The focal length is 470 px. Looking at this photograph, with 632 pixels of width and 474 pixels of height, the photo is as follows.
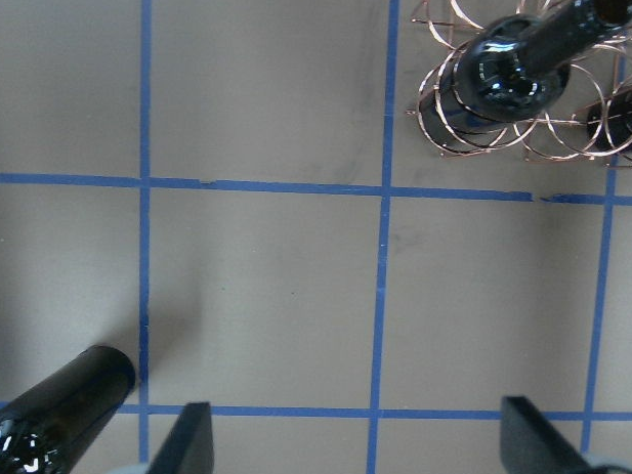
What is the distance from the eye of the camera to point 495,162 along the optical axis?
1.585ft

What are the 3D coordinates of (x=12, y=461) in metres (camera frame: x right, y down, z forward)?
(-0.207, 0.154, 0.325)

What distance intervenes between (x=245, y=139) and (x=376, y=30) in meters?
0.169

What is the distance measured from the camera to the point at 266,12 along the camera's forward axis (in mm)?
460

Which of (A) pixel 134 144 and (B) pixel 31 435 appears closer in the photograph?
(B) pixel 31 435

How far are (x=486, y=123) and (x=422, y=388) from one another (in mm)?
292

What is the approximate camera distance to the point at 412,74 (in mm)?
471

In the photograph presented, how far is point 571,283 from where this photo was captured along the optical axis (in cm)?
50.0

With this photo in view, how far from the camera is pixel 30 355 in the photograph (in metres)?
0.492

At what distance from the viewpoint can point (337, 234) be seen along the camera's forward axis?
19.16 inches

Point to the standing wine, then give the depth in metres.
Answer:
[48, 425], 0.345 metres

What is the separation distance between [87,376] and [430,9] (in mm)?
473

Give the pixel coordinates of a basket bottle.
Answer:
(511, 73)

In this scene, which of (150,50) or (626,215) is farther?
(626,215)

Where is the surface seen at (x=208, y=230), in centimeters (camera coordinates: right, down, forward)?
(-10.9, -0.6, 48.2)

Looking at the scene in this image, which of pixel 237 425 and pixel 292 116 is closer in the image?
pixel 292 116

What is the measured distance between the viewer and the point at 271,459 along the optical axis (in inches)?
20.12

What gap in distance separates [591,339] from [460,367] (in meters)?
0.146

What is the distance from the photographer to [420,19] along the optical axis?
18.29 inches
